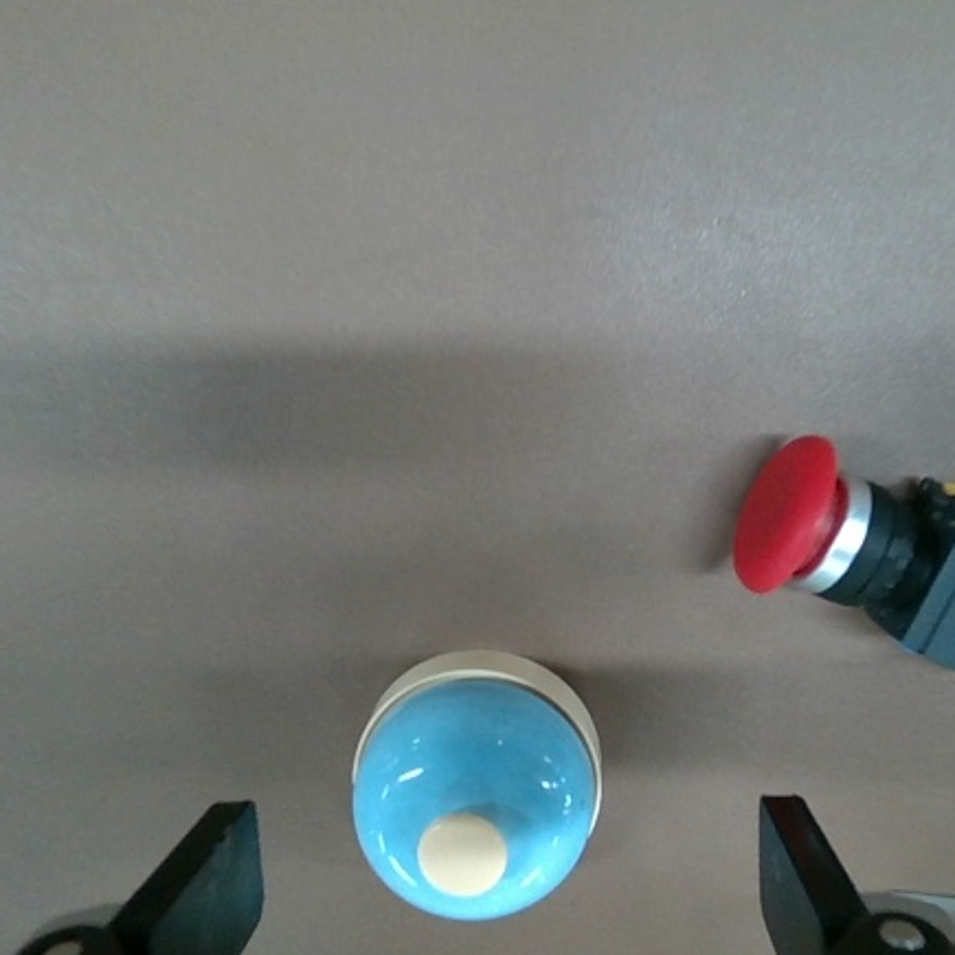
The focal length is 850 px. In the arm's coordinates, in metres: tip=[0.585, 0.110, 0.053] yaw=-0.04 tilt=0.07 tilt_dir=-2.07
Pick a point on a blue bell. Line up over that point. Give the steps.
Blue bell: at (475, 784)
Going straight down, the gripper lands at: (519, 743)
Offset right in the picture ≈ -0.010 m
Offset up in the picture ≈ -0.008 m
Picture right, in the arm's axes = (cos(yaw), sin(yaw)) = (cos(-0.04), sin(-0.04)) = (0.999, -0.040)
Picture up, in the arm's axes = (-sin(yaw), cos(yaw)) = (0.040, 0.999)
Move = offset right · picture right + offset up · picture up = -0.010 · (0.999, -0.040) + (-0.008) · (0.040, 0.999) = (-0.010, -0.008) m
New position = tip + move = (0.585, 0.110) + (-0.010, -0.008) = (0.575, 0.102) m
Distance to move = √((-0.010)² + (-0.008)²) = 0.013 m
Lined up already (within 0.02 m)? 0.013 < 0.02, so yes
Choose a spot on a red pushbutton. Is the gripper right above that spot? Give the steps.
Red pushbutton: at (909, 569)
Going straight down, the gripper lands at: (519, 743)
Offset right in the picture ≈ 0.088 m
Offset up in the picture ≈ 0.039 m
Picture right, in the arm's axes = (cos(yaw), sin(yaw)) = (cos(-0.04), sin(-0.04)) = (0.999, -0.040)
Picture up, in the arm's axes = (-sin(yaw), cos(yaw)) = (0.040, 0.999)
Move = offset right · picture right + offset up · picture up = 0.088 · (0.999, -0.040) + 0.039 · (0.040, 0.999) = (0.089, 0.035) m
New position = tip + move = (0.585, 0.110) + (0.089, 0.035) = (0.674, 0.145) m
Distance to move = √(0.089² + 0.035²) = 0.096 m
Lined up (within 0.02 m)? 0.096 ≥ 0.02, so no
